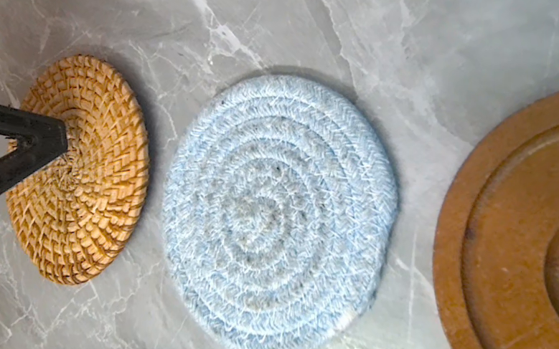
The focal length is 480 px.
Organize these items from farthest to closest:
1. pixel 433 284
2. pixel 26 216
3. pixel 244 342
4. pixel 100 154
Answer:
pixel 26 216 → pixel 100 154 → pixel 244 342 → pixel 433 284

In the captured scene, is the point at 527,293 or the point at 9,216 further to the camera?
the point at 9,216

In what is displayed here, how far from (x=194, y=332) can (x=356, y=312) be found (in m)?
0.080

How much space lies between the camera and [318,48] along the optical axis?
194 millimetres

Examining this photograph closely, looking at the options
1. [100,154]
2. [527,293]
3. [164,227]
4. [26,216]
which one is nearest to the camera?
[527,293]

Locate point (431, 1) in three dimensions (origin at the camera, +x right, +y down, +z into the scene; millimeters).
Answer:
(57, -61, 170)

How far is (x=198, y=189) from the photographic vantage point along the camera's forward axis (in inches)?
8.50

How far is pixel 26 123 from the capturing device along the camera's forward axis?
0.760 ft

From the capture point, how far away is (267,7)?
20.6 centimetres

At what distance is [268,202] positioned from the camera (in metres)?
0.198

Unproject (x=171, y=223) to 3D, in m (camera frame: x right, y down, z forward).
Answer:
(-0.047, 0.019, 0.223)

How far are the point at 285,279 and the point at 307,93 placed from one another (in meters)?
0.069

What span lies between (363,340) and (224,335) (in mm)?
58

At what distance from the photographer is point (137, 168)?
0.230 m

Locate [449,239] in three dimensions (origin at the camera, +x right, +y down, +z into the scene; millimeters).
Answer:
(56, 19, 158)

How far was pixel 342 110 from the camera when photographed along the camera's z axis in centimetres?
18.2

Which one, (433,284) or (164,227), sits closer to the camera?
(433,284)

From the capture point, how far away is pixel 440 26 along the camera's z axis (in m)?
0.169

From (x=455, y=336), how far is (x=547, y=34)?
98mm

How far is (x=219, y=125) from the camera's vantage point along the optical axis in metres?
0.211

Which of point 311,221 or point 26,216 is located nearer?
point 311,221

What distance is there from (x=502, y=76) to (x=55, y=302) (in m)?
0.240

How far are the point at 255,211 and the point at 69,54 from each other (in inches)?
5.71
